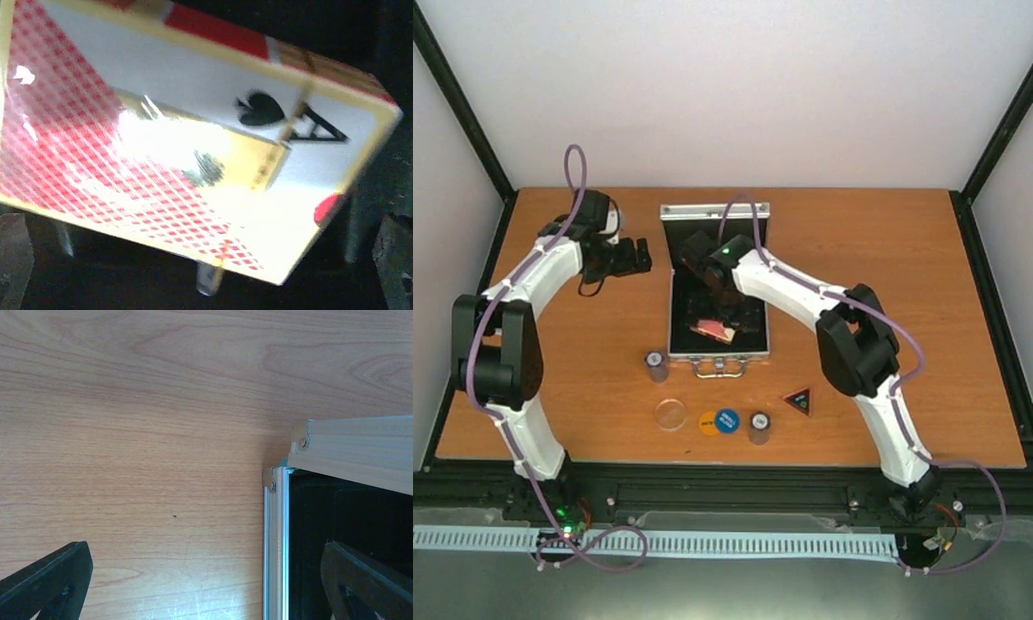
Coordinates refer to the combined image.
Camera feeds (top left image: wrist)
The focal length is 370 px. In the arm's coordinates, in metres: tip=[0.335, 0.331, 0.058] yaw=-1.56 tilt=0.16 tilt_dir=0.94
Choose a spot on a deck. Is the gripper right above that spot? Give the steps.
Deck: at (171, 150)
Going straight down, the gripper lands at: (207, 218)
Offset right in the picture: about -0.009 m
Offset up in the picture: about 0.021 m
Picture right, in the arm's axes = (cos(yaw), sin(yaw)) = (cos(-1.56), sin(-1.56)) = (0.011, -1.000)
Picture up, in the arm's axes = (-sin(yaw), cos(yaw)) = (1.000, 0.011)
Move = offset right * picture right + offset up * picture up = -0.009 * (0.011, -1.000) + 0.021 * (1.000, 0.011) = (0.021, 0.009) m
Target = tip + move = (0.335, 0.331) + (0.021, 0.009) = (0.356, 0.340) m
Distance to move = sqrt(0.021^2 + 0.009^2) = 0.023 m
Lined up (within 0.02 m)? 0.023 >= 0.02, so no
